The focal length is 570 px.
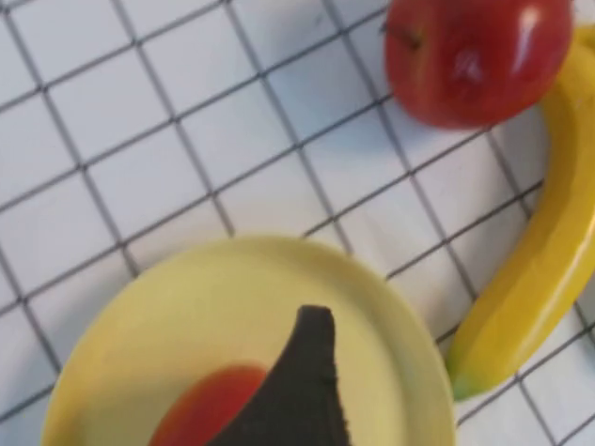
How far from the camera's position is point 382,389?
0.283m

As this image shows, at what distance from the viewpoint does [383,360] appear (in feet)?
0.930

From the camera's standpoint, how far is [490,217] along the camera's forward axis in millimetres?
299

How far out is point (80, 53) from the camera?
0.903 feet

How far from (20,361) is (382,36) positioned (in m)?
0.238

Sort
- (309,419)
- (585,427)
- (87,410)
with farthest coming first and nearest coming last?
(585,427)
(87,410)
(309,419)

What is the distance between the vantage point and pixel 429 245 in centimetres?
29.5

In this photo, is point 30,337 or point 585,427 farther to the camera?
point 585,427

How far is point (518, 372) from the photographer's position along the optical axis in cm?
29.2

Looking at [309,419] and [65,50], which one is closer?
[309,419]

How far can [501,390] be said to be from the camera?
0.291 m

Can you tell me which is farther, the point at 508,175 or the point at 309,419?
the point at 508,175

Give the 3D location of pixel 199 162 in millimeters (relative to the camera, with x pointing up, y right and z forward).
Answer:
(30, -48, 280)

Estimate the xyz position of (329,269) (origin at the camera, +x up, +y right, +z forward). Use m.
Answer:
(-0.022, 0.016, 0.276)

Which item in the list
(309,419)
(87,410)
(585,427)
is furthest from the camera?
(585,427)

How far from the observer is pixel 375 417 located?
0.283 meters

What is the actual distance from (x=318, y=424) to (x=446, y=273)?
239mm

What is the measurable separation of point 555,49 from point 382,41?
0.093 meters

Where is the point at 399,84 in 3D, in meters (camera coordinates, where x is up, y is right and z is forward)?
(0.064, 0.047, 0.264)

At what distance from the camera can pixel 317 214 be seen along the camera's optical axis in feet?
0.940

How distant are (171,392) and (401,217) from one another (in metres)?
0.143

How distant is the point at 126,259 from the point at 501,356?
0.182 m

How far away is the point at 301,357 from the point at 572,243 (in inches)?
8.62
